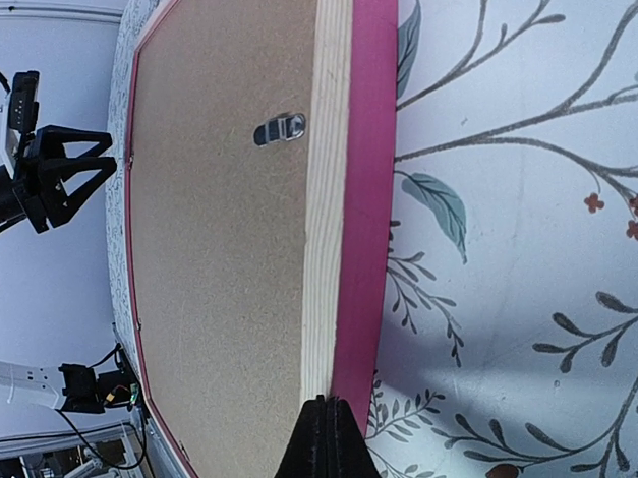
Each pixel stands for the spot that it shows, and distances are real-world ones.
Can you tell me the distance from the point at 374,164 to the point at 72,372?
0.645 metres

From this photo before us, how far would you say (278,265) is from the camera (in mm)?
127

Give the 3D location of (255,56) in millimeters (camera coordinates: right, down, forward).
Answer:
(-27, -77, 132)

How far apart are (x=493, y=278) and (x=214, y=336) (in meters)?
0.152

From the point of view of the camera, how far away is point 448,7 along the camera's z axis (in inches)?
2.94

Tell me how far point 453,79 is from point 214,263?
13.9cm

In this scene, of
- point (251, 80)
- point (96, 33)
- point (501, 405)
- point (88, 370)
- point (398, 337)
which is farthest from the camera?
point (96, 33)

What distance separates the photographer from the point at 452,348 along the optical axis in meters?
0.084

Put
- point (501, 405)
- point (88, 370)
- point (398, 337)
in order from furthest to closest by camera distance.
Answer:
point (88, 370)
point (398, 337)
point (501, 405)

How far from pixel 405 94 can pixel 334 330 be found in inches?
2.65

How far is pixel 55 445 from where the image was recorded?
0.598 m

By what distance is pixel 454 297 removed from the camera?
0.084m

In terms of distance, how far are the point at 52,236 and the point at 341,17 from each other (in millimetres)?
795

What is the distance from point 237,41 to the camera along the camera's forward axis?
0.144m

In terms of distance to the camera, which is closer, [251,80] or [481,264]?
[481,264]

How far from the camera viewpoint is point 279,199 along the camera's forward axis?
12.3cm

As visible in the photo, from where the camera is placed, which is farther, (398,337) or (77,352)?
(77,352)

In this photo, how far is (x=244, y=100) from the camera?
0.457ft

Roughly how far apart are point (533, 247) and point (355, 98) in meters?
0.056

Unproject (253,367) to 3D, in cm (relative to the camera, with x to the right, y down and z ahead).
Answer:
(-3.0, 5.9, 14.9)

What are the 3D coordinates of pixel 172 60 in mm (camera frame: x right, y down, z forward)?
(-111, -135, 224)

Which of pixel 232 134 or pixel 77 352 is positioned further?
pixel 77 352

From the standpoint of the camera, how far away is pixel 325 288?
8.9cm
